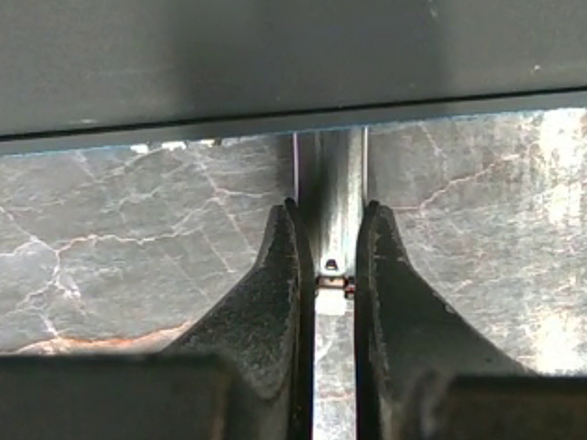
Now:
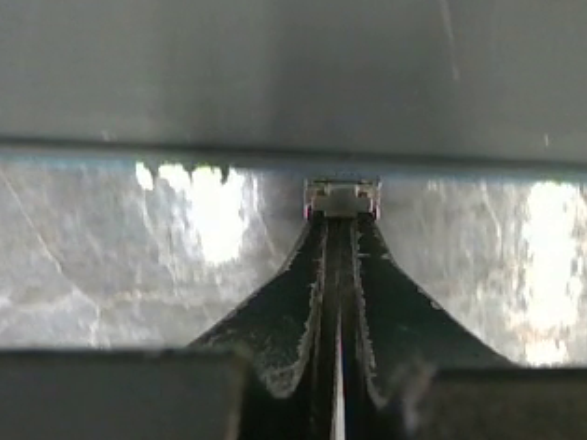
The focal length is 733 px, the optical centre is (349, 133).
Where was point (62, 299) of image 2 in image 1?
[21, 245]
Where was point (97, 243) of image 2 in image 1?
[44, 193]
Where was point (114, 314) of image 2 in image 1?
[73, 255]
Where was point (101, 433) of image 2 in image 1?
on the gripper
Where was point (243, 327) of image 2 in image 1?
on the gripper
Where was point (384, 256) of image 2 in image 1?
on the gripper
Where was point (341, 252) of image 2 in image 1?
on the gripper
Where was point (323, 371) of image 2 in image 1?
on the gripper
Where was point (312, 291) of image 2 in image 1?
on the gripper
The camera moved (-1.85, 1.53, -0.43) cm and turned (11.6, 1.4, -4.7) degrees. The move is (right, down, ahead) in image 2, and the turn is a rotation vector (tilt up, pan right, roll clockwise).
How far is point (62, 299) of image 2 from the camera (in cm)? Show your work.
Same point in image 1: (21, 245)
Lens distortion: small
With the camera's turn undone = (21, 245) rotated by (-11.6, -1.4, 4.7) degrees = (-33, 376)
Parallax in x = -33 - 62 = -95 px
Pixels from centre = -33 - 349 = -382 px
Depth = (focal length · move right - pixels from centre · move ahead) / parallax = (733 · (-1.85) - (-382) · (-0.43)) / (-95) = (-1356.05 - 164.26) / (-95) = -1520.31 / (-95) = 16.0 cm
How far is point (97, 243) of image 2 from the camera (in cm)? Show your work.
Same point in image 1: (44, 193)
Lens distortion: small
With the camera's turn undone = (44, 193) rotated by (-11.6, -1.4, 4.7) degrees = (1, 321)
Parallax in x = 1 - 97 = -96 px
Pixels from centre = 1 - 349 = -348 px
Depth = (focal length · move right - pixels from centre · move ahead) / parallax = (733 · (-1.85) - (-348) · (-0.43)) / (-96) = (-1356.05 - 149.64) / (-96) = -1505.69 / (-96) = 15.7 cm
